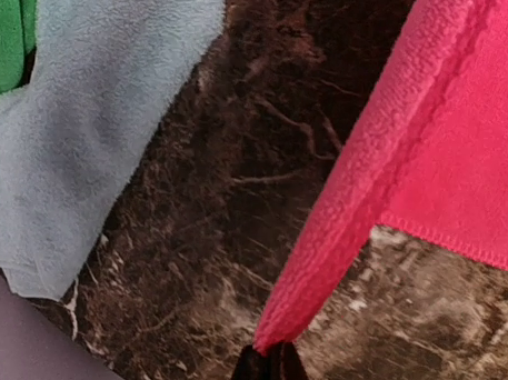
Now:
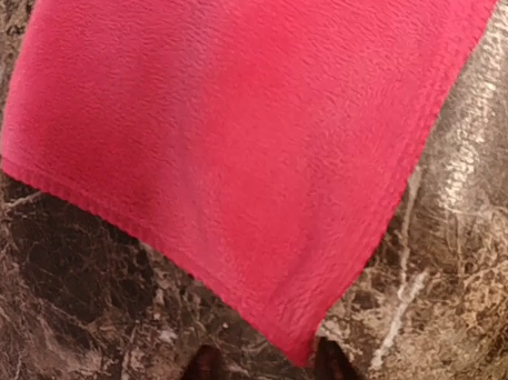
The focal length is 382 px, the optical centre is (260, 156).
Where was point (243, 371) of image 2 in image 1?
[405, 336]
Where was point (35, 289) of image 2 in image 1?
[234, 255]
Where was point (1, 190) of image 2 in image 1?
[230, 166]
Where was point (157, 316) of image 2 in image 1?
[356, 288]
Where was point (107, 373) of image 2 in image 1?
hidden
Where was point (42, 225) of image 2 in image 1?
[272, 204]
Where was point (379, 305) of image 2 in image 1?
out of view
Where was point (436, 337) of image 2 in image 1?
out of view
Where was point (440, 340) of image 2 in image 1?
out of view
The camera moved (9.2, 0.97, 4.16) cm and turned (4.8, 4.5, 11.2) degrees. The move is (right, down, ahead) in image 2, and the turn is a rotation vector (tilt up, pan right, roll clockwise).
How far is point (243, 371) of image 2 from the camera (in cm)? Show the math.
Match in image 1: (405, 336)
Lens distortion: too large to triangulate
Estimated depth ≈ 14.1 cm
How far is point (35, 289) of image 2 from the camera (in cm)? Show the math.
Match in image 1: (234, 255)
Lens distortion: too large to triangulate
Estimated depth ≈ 15.5 cm
